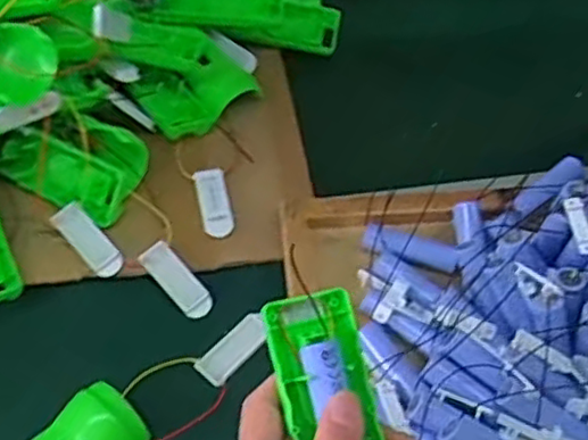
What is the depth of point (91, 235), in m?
0.514
